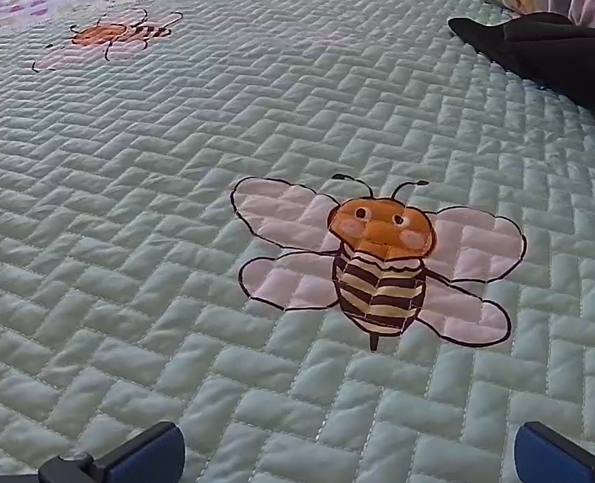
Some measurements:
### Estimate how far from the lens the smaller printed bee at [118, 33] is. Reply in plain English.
In camera coordinates, the smaller printed bee at [118, 33] has a depth of 49.5 cm.

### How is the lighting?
Soft, fairly even daylight

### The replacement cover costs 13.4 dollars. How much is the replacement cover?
13.4 dollars

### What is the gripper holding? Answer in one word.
Nothing

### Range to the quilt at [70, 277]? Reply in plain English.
The camera is separated from the quilt at [70, 277] by 21.8 cm.

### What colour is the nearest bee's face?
The bee's face is orange.

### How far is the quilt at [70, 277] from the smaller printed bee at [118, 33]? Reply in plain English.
Measured in 3D, the distance from the quilt at [70, 277] to the smaller printed bee at [118, 33] is 37.7 cm.

